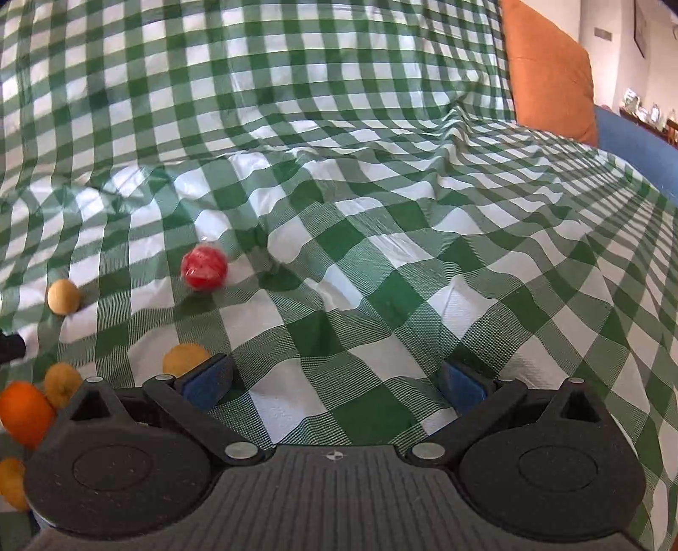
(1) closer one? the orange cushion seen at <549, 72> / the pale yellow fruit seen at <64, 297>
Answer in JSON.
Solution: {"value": "pale yellow fruit"}
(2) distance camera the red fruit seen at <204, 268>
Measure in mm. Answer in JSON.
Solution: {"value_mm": 185}
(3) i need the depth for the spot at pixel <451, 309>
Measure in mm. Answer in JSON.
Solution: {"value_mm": 148}
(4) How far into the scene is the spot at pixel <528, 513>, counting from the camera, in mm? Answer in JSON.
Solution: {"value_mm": 34}
